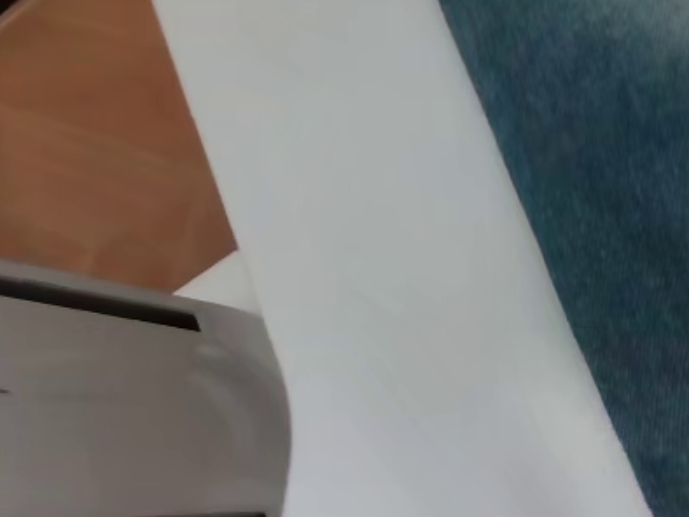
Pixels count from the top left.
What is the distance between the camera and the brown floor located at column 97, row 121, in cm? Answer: about 142.9 cm
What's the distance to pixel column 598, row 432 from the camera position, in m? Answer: about 0.232 m
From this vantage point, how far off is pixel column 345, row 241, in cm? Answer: about 27.5 cm
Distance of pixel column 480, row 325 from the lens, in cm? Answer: about 25.1 cm
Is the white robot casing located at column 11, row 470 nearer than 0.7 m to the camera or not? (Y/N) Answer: Y
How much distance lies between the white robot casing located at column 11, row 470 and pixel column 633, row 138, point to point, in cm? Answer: about 38.1 cm
